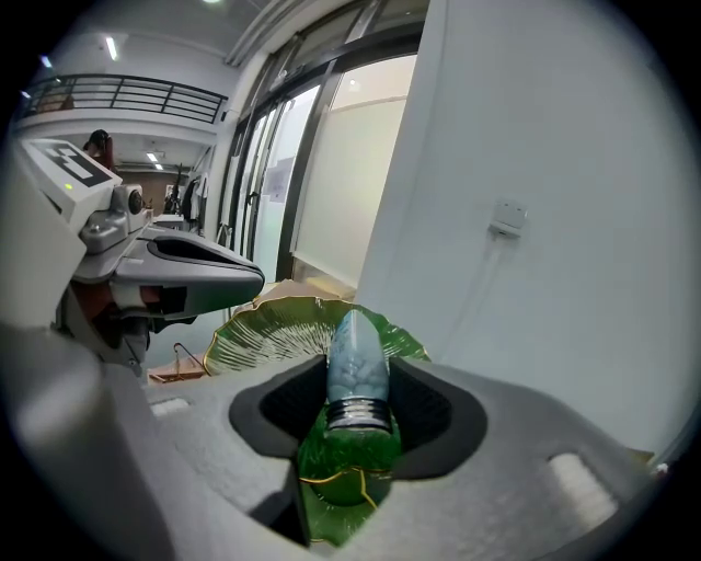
- lens-to-spot at column 331, row 195 distance: 1041 millimetres
- the spot at column 480, row 183 to the spot at column 445, row 356 straight line: 511 millimetres
- depth of the spot at column 218, row 203: 2397 millimetres
- est. distance the spot at column 285, row 235 to the spot at column 305, row 195: 363 millimetres
- 3D distance between the spot at column 357, row 404 and the spot at column 331, row 195: 1151 millimetres
